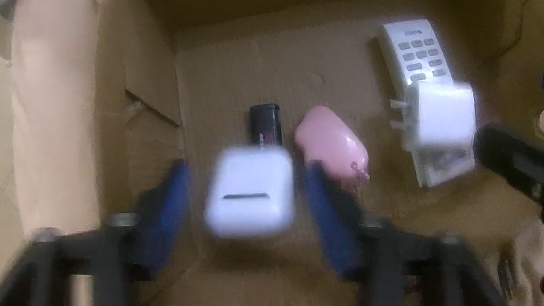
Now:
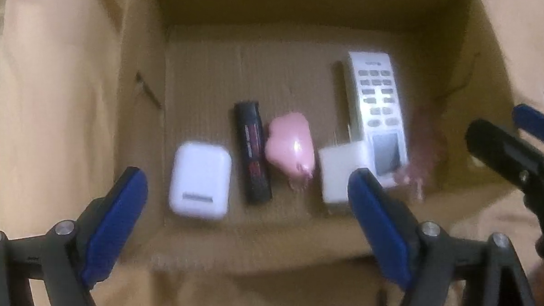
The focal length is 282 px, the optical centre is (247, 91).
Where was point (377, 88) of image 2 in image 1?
[424, 61]
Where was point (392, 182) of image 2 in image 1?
[456, 169]
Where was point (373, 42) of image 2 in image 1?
[408, 9]
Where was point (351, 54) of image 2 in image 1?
[386, 26]
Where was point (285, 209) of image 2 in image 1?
hidden
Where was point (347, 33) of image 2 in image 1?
[376, 4]
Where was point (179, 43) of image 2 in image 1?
[188, 49]
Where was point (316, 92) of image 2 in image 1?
[354, 78]
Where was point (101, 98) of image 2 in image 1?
hidden
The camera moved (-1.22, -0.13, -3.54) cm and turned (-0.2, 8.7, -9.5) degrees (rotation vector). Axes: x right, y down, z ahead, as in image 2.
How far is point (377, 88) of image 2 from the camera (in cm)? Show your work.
In image 1: (424, 61)
Lens distortion: too large to triangulate
Estimated depth: about 23.1 cm
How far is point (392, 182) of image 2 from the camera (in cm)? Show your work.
In image 1: (456, 169)
Lens distortion: too large to triangulate
Estimated depth: about 20.6 cm
